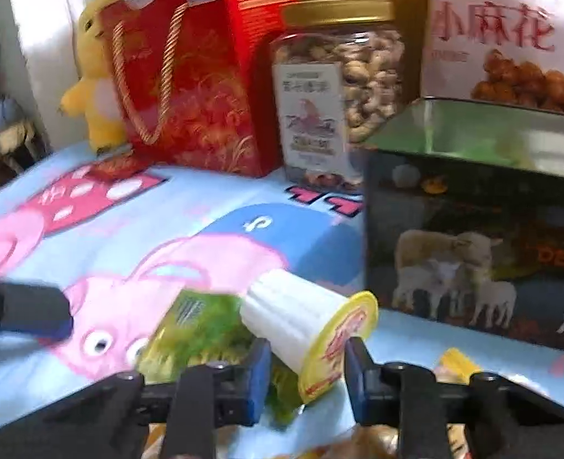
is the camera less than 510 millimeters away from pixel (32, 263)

Yes

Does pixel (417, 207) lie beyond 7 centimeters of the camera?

Yes

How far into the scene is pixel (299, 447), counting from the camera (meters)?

0.143 meters

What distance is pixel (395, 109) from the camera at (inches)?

12.4 inches

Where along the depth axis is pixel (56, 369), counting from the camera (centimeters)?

19.4 centimeters

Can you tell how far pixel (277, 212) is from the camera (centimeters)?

31.2 centimeters

